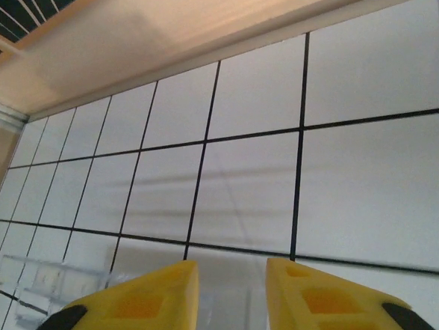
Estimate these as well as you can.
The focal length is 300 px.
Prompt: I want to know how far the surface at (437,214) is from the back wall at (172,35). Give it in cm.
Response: The distance is about 31.0 centimeters.

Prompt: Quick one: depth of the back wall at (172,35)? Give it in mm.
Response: It's about 344 millimeters away.

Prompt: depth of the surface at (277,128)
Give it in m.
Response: 0.251 meters.

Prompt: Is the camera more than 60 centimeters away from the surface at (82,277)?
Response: no

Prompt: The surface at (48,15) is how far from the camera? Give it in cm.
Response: It's roughly 36.0 centimeters from the lens.

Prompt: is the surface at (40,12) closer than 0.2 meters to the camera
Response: no

